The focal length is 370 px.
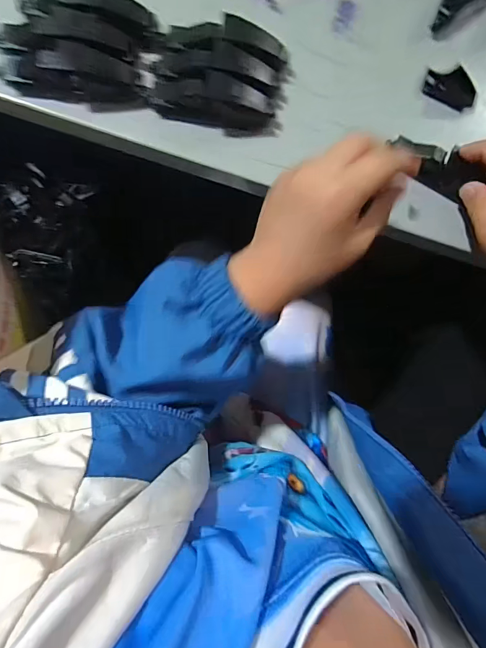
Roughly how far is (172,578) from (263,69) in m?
0.278

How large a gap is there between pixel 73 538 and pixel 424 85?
34.2cm

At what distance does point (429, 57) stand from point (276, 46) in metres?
0.119

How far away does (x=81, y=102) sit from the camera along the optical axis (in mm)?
224

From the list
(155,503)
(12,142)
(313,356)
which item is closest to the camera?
(155,503)

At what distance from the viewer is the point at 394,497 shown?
0.645 ft

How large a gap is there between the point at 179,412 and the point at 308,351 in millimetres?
209

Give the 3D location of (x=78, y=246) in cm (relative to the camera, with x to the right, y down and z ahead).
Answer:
(-26.2, -12.3, 59.2)

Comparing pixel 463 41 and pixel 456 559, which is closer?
pixel 456 559

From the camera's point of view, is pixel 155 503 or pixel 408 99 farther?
pixel 408 99

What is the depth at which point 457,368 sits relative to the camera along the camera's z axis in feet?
1.242

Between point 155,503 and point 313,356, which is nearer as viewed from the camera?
point 155,503

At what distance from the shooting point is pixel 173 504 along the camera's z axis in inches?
6.10

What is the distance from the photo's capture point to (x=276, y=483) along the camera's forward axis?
0.642 ft

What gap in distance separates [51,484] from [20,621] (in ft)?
0.140

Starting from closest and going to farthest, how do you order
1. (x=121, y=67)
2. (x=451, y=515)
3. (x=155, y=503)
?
(x=155, y=503) < (x=451, y=515) < (x=121, y=67)

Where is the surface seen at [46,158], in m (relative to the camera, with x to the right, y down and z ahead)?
(-0.317, -0.266, 0.596)

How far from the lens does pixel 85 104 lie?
0.225m

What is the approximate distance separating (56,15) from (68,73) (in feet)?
0.102

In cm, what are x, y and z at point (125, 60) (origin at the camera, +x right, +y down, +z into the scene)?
(-7.0, -15.8, 22.3)

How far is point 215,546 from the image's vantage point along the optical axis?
142 mm

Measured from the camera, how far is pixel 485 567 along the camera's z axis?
16.1cm

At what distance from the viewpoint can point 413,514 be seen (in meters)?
0.184
